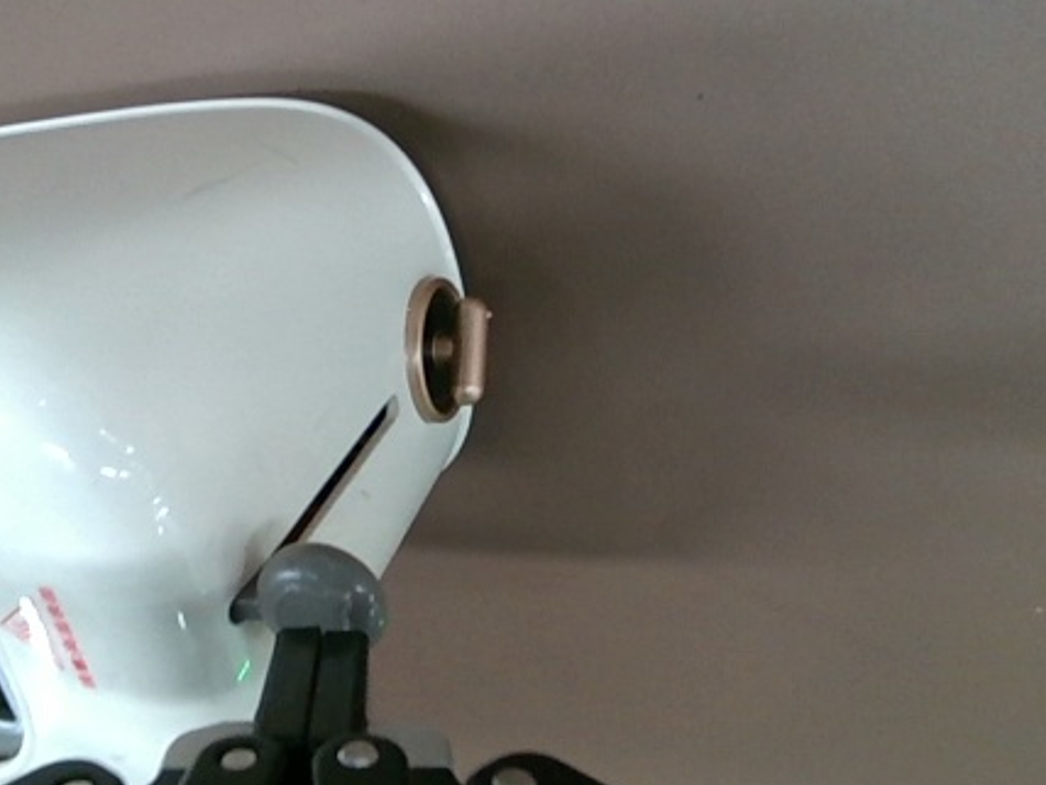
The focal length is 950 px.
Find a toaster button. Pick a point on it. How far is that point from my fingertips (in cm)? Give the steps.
Where the fingertips would meet: pixel (333, 673), depth ~ 15.5 cm
Toaster button: pixel (323, 595), depth ~ 15.5 cm
Forward = object depth - fingertip depth = 15.5 - 15.5 = 0.0 cm
Right of the fingertips ~ -0.2 cm
Down from the fingertips ~ -1.3 cm
Distance = sqrt(forward**2 + right**2 + down**2) = sqrt(0.0**2 + (-0.2)**2 + (-1.3)**2) = 1.3 cm
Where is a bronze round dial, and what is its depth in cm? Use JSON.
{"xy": [446, 348], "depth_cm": 25.1}
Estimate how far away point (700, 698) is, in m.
0.333
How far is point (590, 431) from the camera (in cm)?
30.0
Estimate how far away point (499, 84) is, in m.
0.260
